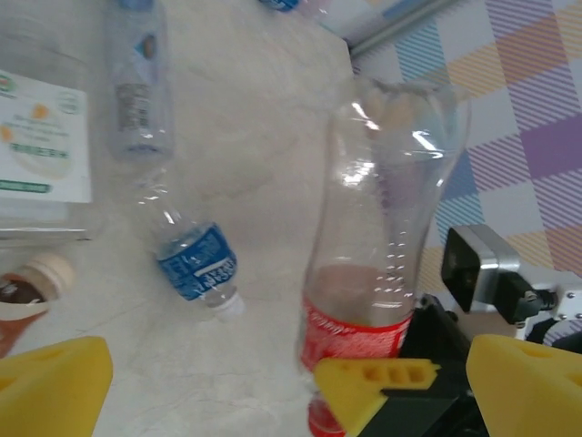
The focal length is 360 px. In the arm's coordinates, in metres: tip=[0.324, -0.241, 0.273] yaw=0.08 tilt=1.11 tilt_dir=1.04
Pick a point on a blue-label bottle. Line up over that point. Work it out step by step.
Blue-label bottle: at (195, 264)
Spot straight below the gripper: (16, 358)
Error right in the picture ≈ 0.099 m
Error up in the picture ≈ 0.075 m
Picture right, in the arm's axes = (cos(yaw), sin(yaw)) = (cos(0.08), sin(0.08)) = (0.997, 0.080)
Picture up, in the arm's axes = (-sin(yaw), cos(yaw)) = (-0.080, 0.997)
Move = error right · picture right + error up · picture up = 0.099 · (0.997, 0.080) + 0.075 · (-0.080, 0.997) = (0.093, 0.083) m
Goal = tip + move = (0.324, -0.241) + (0.093, 0.083) = (0.417, -0.158) m
Length of the move = √(0.093² + 0.083²) = 0.125 m
Lined up already (within 0.02 m)? 0.125 ≥ 0.02, so no
